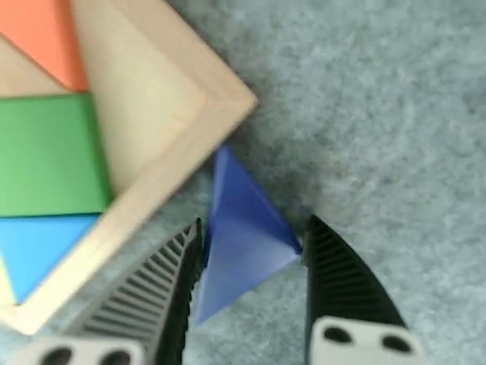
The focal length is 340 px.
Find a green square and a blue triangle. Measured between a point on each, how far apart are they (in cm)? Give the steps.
Green square: pixel (53, 167), depth ~ 10.6 cm
Blue triangle: pixel (250, 242), depth ~ 11.7 cm
Gap in the image plane ~ 6.6 cm
Depth gap = 11.7 - 10.6 = 1.1 cm
Distance = sqrt(gap in the image plane**2 + depth gap**2) = sqrt(6.6**2 + 1.1**2) = 6.7 cm
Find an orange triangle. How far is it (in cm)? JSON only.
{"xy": [38, 26], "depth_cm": 9.0}
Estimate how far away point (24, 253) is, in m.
0.118
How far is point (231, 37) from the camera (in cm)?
9.2
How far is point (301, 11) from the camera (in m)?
0.089
